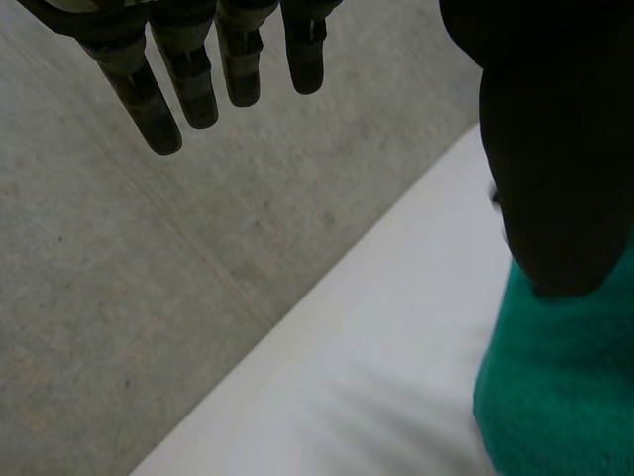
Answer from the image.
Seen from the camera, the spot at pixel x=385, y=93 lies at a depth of 80.6 centimetres.
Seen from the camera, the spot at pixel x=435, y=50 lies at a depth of 87.5 centimetres.
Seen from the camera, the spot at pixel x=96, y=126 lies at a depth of 57.2 centimetres.
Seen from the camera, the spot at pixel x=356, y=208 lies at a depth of 75.6 centimetres.
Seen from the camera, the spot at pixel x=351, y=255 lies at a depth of 71.2 centimetres.
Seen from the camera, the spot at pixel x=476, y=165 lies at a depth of 65.3 centimetres.
